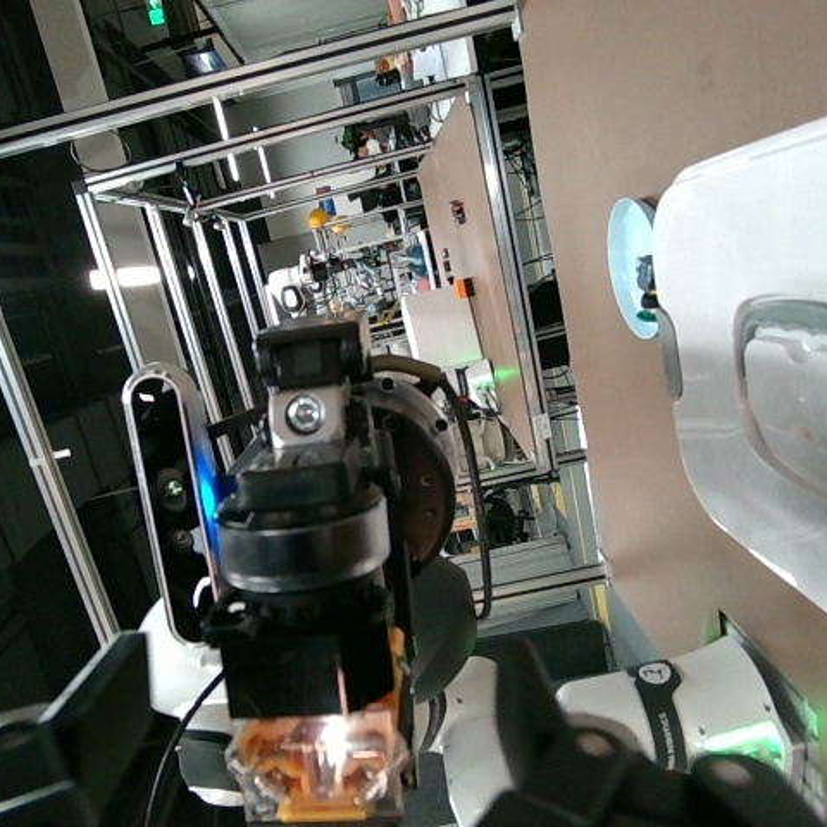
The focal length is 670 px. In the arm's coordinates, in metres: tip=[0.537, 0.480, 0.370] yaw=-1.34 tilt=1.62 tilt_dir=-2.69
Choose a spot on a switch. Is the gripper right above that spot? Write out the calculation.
Switch: pixel (323, 760)
Spot straight below the gripper: right of the image
Error right in the image ~ 0.043 m (as if seen from straight overhead; perspective puts the point's pixel left of the landing spot)
Error up in the image ~ -0.011 m
Image right, in the arm's axes = (cos(yaw), sin(yaw)) = (cos(-1.34), sin(-1.34)) = (0.229, -0.973)
Image up, in the arm's axes = (-sin(yaw), cos(yaw)) = (0.973, 0.229)
Move = error right * image right + error up * image up = 0.043 * (0.229, -0.973) + (-0.011) * (0.973, 0.229) = (-0.001, -0.044) m
Goal = tip + move = (0.537, 0.480) + (-0.001, -0.044) = (0.536, 0.436) m
Length of the move = sqrt((-0.001)**2 + (-0.044)**2) = 0.044 m
Lined up (within 0.02 m)? 0.044 >= 0.02, so no
